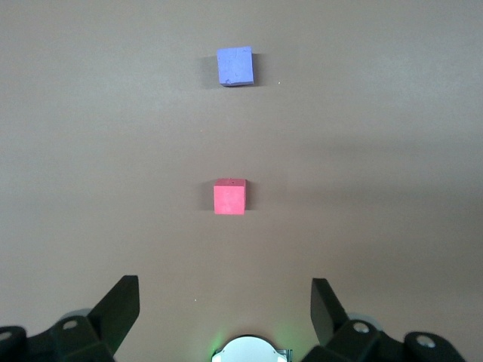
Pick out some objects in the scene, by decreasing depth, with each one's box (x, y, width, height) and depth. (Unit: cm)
- pink cube: [214, 179, 32, 36], 57.4 cm
- blue cube: [217, 47, 37, 40], 51.5 cm

